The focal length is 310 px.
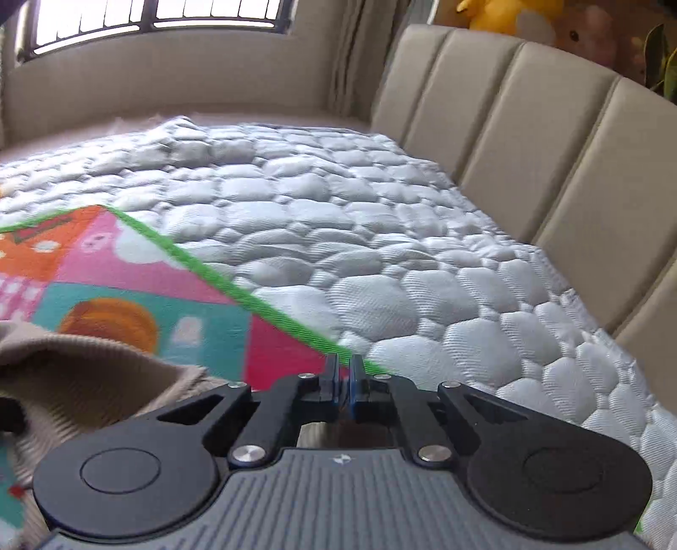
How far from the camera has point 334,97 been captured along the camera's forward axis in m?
1.30

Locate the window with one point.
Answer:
[156,16]

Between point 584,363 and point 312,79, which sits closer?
point 584,363

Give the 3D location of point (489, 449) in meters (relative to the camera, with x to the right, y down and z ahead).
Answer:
(0.031, 0.034, 0.055)

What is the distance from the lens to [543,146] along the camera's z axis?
365 millimetres

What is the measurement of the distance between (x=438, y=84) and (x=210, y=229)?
20.98 inches

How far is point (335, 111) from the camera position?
4.411 ft

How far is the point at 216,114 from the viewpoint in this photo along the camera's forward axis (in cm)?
100.9

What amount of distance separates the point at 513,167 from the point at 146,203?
0.51 m

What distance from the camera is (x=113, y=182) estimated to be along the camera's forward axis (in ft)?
1.07

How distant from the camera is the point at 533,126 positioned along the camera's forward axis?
371mm

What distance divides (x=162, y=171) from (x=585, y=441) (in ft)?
1.63

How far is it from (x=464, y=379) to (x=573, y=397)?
12.6 cm

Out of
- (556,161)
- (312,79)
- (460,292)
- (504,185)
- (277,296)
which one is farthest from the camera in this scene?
(312,79)

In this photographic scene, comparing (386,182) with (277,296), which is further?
(386,182)

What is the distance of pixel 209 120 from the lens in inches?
36.82

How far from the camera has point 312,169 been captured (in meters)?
0.42

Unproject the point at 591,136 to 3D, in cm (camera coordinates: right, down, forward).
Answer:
(34.0, -20.6, 29.3)
